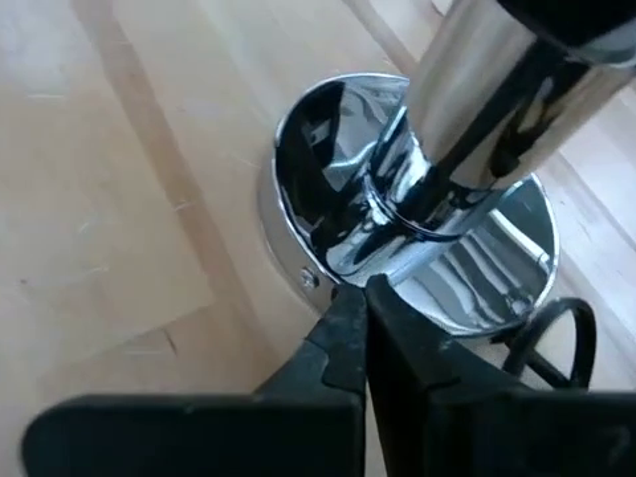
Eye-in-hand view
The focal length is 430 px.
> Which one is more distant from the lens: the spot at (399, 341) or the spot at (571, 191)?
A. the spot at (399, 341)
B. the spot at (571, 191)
B.
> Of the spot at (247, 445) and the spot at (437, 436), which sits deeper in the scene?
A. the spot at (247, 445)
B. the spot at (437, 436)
B.
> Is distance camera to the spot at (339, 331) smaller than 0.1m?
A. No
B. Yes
B.
